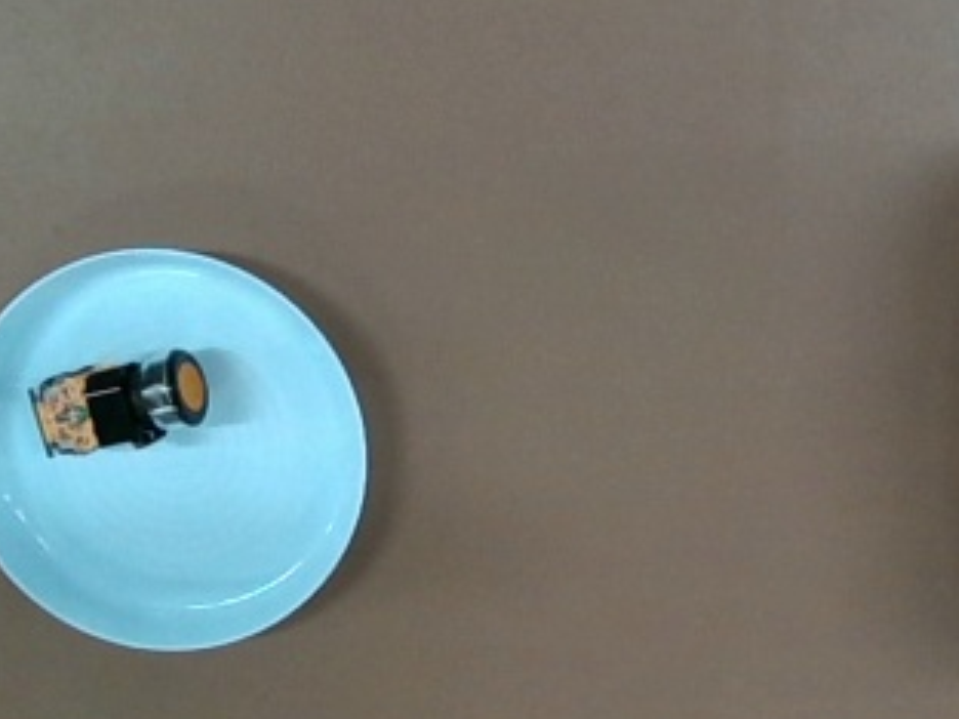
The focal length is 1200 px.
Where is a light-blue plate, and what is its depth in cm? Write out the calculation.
Pixel: (192, 539)
Opposite edges: (159, 250), (159, 649)
Span in pixels = 649 − 250 = 399 px
Physical span ≈ 18.5 cm
Distance = focal length × physical span ÷ span in pixels = 1200 × 18.5 ÷ 399 = 55.6 cm
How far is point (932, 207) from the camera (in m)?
0.528
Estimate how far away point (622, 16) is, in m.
0.518
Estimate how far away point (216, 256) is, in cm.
53.7
